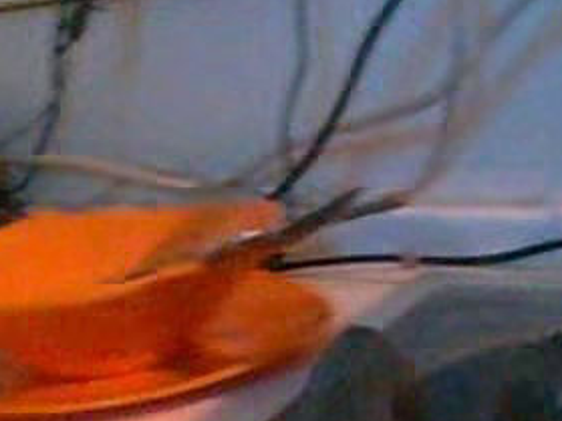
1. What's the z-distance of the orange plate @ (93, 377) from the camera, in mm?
397 mm
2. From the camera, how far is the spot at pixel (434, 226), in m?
0.526 m
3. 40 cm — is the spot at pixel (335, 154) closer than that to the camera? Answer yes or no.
no
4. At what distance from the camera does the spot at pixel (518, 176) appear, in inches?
19.4 in
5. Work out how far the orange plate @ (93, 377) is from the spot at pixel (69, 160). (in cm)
31.7 cm
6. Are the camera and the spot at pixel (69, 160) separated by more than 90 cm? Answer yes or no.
no
